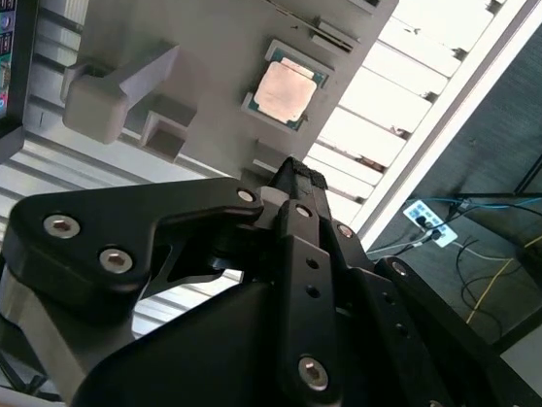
Which is closer to the camera if you compare point (466, 279) and point (36, 327)?
A: point (466, 279) B: point (36, 327)
B: point (36, 327)

What distance separates point (201, 192) from the camera?
A: 0.049 metres B: 0.233 metres C: 0.106 metres D: 0.512 metres
C: 0.106 metres

Work out whether point (464, 239) or point (307, 320) is the more distant one.
A: point (307, 320) B: point (464, 239)
B: point (464, 239)

Tell me the distance from the camera to point (26, 217).
A: 0.144 metres B: 0.036 metres C: 0.018 metres D: 0.072 metres
D: 0.072 metres

what is distance between point (307, 320) and point (201, 192)
A: 0.077 metres B: 0.048 metres
B: 0.048 metres

distance from camera to point (403, 102)?
A: 0.714 metres B: 0.340 metres C: 0.161 metres
B: 0.340 metres

What is the direct line distance between point (466, 279) and point (464, 239)?
A: 0.431 metres B: 0.213 metres
B: 0.213 metres

how far point (36, 327) from point (26, 217)
0.021 metres

